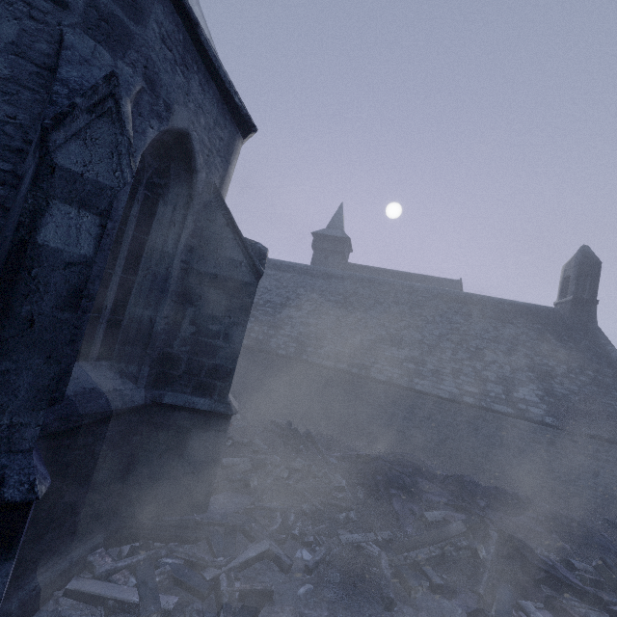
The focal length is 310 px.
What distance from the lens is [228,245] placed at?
221 inches

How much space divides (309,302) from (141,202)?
566 inches

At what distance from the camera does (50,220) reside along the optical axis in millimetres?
2291

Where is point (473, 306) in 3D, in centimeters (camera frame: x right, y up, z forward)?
(999, 15, 1864)

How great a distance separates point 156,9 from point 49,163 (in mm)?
2732

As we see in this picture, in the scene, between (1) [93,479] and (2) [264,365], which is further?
(2) [264,365]

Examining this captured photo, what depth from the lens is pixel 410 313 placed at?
17.8 meters

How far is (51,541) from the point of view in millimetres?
3750

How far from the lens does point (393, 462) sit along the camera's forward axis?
10.0m

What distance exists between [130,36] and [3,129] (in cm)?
171

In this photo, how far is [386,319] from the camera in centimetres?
1733

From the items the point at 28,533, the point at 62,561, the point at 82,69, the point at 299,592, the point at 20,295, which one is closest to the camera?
the point at 20,295

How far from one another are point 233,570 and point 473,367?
43.6ft

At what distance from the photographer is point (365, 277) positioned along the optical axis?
69.7 ft

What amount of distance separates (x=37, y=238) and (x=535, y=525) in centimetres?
1197

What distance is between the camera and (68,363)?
3.45m

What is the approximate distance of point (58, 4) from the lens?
2934 millimetres

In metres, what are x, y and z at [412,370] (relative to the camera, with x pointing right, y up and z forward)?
(4.81, -2.88, 14.30)

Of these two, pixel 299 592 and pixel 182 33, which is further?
pixel 299 592

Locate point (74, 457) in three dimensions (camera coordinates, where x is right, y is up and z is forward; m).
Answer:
(-2.80, -1.79, 3.70)

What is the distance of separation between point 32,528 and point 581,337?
71.5 ft

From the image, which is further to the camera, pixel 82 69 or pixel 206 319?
pixel 206 319

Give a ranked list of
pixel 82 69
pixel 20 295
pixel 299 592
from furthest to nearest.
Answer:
pixel 299 592, pixel 82 69, pixel 20 295
